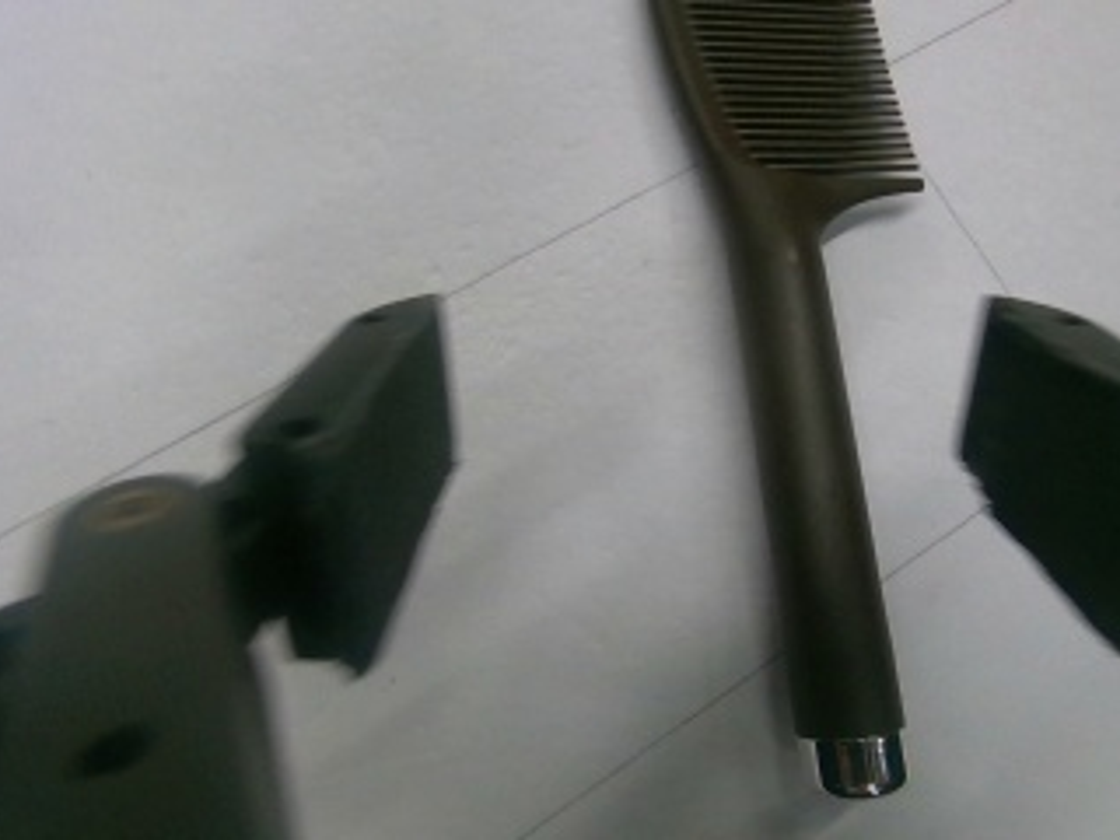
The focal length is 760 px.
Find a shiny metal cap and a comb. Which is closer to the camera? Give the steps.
Shiny metal cap: pixel (859, 764), depth ≈ 12.9 cm
Comb: pixel (778, 61), depth ≈ 16.4 cm
Compare the depths: 12.9 < 16.4
Answer: shiny metal cap
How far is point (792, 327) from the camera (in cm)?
14.7
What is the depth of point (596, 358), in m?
0.151
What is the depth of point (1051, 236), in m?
0.168
